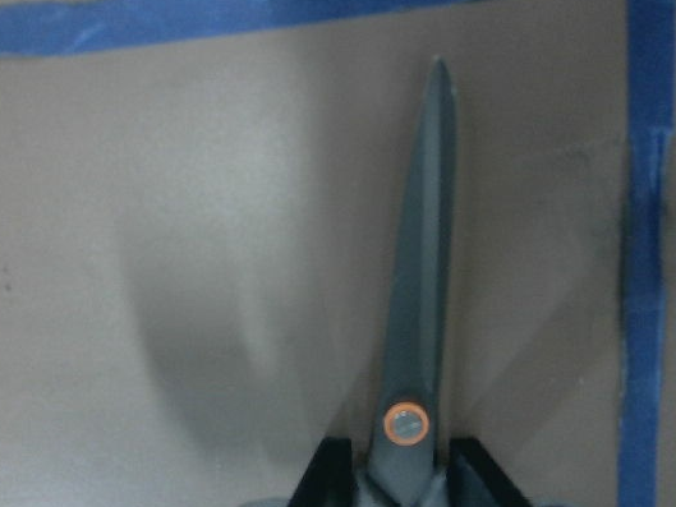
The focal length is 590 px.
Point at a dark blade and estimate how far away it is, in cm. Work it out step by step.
Pixel: (401, 470)
Edge pixels: (396, 502), (451, 83)
Apparent size = √((451 - 396)² + (502 - 83)²) = 423 px
Actual size ≈ 10.0 cm
Distance from the camera = focal length · actual size / apparent size = 590 · 10.0 / 423 = 13.9 cm
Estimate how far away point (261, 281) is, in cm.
13.9
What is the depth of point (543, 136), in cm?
13.0
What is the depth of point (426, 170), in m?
0.129
